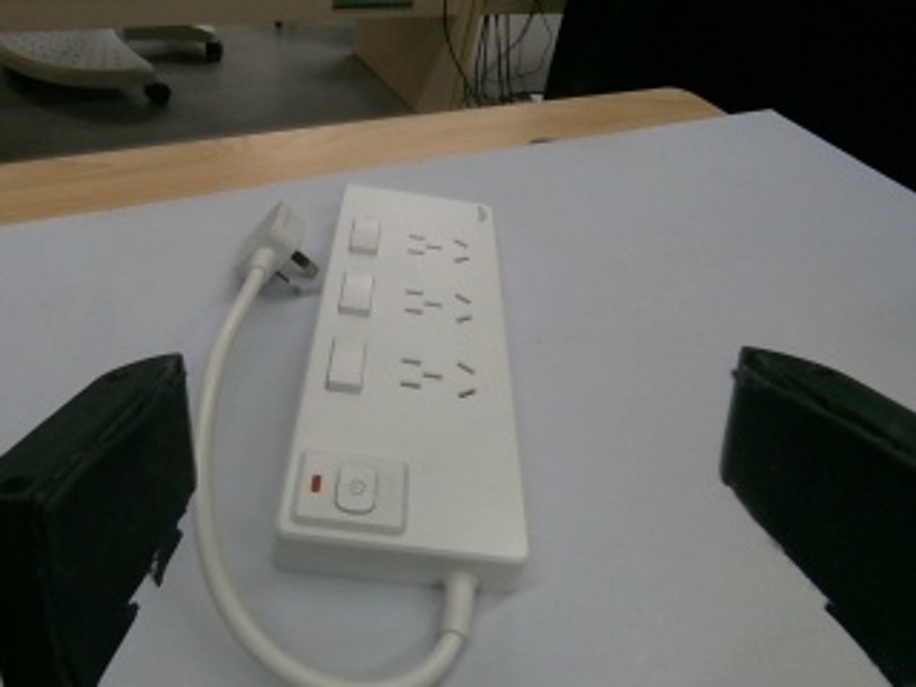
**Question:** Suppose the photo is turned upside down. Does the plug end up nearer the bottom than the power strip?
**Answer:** yes

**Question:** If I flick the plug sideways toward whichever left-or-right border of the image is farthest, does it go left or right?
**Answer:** right

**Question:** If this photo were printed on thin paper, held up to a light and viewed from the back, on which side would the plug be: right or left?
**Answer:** right

